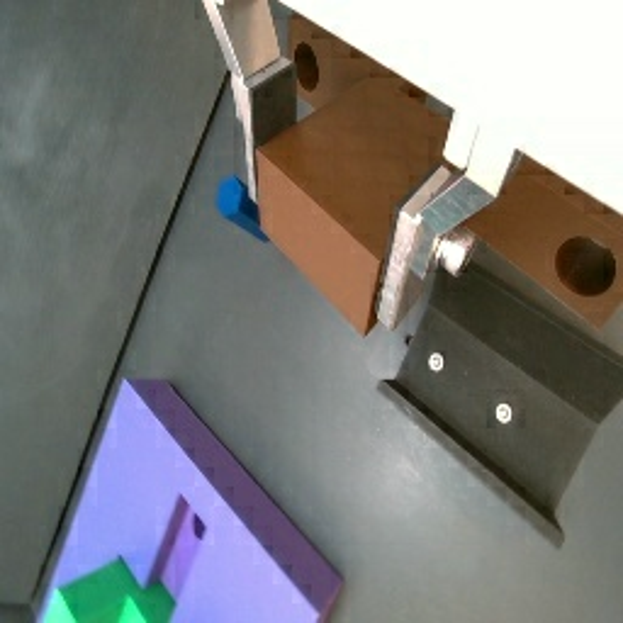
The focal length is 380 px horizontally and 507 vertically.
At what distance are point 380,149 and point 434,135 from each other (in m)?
0.03

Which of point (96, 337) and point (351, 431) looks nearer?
point (351, 431)

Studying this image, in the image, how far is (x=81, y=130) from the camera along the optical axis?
1.211 feet

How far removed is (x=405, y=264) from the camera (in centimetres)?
11.9

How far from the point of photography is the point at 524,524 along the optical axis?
0.25m

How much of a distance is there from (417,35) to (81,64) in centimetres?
39.4

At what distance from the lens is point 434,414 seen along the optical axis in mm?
263

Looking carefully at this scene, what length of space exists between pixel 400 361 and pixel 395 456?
55 mm

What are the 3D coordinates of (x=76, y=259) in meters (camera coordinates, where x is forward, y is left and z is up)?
(0.393, 0.236, 0.043)

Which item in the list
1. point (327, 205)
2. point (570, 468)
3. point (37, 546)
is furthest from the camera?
point (37, 546)

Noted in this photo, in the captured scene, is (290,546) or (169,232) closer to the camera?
(290,546)

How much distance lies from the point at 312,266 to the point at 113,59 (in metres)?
0.33

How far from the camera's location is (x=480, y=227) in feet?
0.58

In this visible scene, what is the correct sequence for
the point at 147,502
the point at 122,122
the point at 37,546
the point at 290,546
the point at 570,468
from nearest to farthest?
the point at 570,468, the point at 290,546, the point at 147,502, the point at 122,122, the point at 37,546

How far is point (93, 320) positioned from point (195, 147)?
17.9 cm

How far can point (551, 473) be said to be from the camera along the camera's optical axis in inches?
9.64

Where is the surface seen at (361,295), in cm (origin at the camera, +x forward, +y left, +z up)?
(13.9, -2.1, 0.5)

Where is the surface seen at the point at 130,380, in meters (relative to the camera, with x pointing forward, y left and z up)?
(0.355, 0.163, -0.047)

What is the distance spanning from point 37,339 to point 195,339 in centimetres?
17.0

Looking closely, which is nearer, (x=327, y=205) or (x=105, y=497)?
(x=327, y=205)

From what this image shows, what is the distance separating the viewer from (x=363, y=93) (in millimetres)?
180

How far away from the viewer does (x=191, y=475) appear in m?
0.31

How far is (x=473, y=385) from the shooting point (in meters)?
0.27
